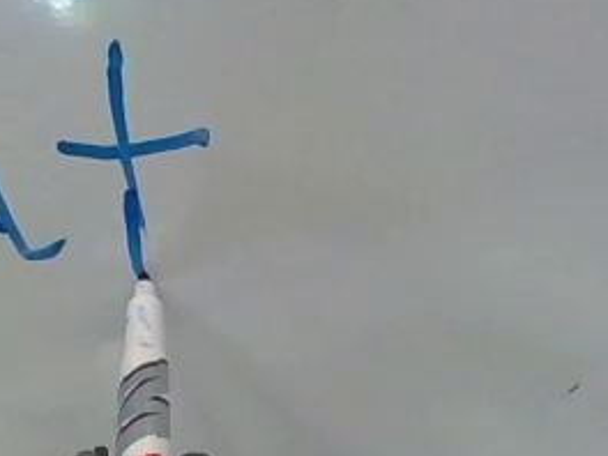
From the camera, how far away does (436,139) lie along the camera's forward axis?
0.609 feet

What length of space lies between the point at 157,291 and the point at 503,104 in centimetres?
8.2

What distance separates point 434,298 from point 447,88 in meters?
0.047

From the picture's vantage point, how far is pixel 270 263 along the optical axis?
0.199 m

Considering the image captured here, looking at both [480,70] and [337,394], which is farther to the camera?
[337,394]

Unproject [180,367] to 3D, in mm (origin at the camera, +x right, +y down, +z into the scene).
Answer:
(-30, 33, 213)

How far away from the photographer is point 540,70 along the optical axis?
0.179 m

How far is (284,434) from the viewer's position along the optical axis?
222 mm

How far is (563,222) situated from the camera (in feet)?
0.637

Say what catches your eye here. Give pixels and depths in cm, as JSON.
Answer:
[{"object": "board", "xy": [507, 261], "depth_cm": 19.9}, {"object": "blue marker", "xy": [141, 378], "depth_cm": 16.3}]

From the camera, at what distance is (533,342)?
20.9 cm

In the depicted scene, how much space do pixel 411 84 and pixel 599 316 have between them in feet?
0.227

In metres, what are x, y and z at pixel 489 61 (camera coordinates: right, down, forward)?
(0.034, -0.030, 0.178)

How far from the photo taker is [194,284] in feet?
0.662

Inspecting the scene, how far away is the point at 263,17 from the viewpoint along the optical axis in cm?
17.4

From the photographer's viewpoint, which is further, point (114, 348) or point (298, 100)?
point (114, 348)

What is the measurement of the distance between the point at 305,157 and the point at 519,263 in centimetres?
5.2
